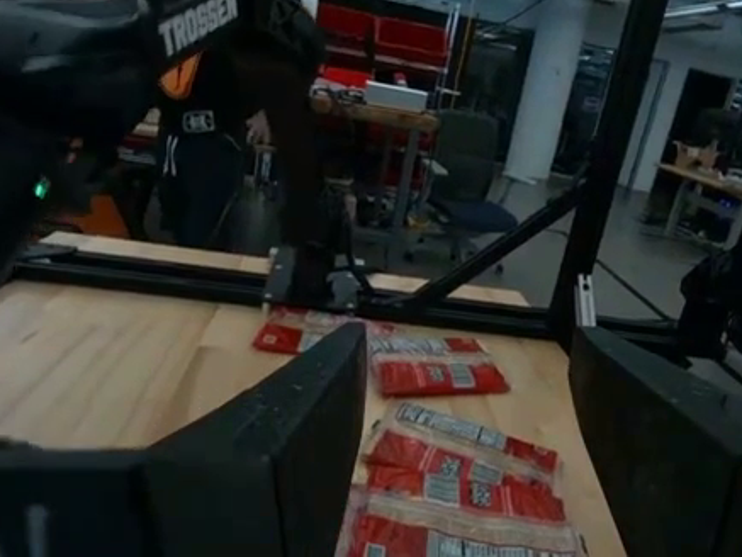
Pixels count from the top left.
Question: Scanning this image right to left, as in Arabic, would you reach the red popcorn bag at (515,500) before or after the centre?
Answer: before

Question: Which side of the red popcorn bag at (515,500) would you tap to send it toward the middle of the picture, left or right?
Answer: right

